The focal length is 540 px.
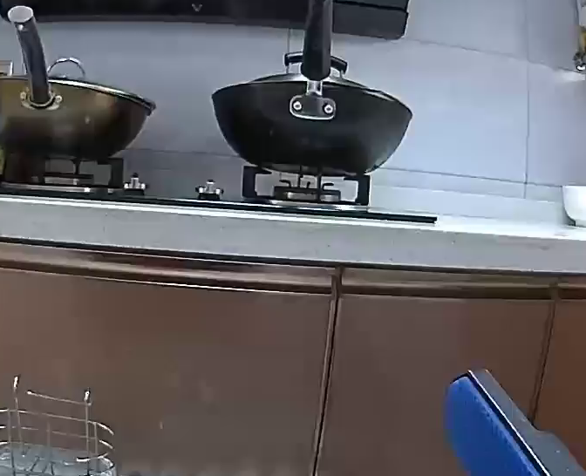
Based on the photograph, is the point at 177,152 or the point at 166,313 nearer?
the point at 166,313

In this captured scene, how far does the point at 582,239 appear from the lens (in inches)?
24.59

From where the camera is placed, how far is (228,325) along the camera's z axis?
590mm

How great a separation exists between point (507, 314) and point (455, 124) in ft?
2.197

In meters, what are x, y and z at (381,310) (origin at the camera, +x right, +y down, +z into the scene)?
(0.103, 0.083, 0.609)

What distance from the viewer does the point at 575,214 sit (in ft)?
3.689

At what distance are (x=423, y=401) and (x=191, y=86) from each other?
0.811m

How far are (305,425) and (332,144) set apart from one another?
1.258 feet

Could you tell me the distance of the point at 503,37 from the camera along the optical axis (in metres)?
1.180

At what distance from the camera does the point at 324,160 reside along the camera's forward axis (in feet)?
2.592

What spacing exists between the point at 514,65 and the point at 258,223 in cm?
94.0

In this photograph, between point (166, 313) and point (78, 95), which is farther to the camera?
point (78, 95)

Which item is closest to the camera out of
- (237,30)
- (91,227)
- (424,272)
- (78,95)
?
(91,227)

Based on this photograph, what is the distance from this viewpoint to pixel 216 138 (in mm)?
1135

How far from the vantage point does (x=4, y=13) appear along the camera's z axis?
984 millimetres

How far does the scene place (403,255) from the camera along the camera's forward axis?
0.593m

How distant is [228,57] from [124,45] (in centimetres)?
23.5

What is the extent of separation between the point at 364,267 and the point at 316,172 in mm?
263

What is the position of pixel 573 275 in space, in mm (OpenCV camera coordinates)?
(369, 52, 636)

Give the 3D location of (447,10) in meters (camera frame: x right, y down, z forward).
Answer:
(0.381, -0.530, 1.158)

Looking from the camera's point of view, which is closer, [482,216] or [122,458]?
[122,458]

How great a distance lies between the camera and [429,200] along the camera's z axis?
3.938 feet

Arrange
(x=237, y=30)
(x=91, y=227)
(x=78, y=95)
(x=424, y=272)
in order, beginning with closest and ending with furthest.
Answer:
(x=91, y=227), (x=424, y=272), (x=78, y=95), (x=237, y=30)
